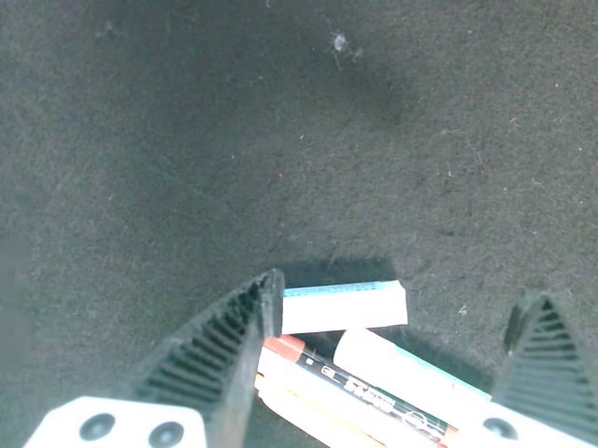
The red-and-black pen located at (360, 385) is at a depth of 19 cm.
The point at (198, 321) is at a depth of 11 cm.
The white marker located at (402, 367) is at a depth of 19 cm.
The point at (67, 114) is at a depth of 19 cm.
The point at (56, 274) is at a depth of 20 cm.
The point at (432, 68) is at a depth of 19 cm.
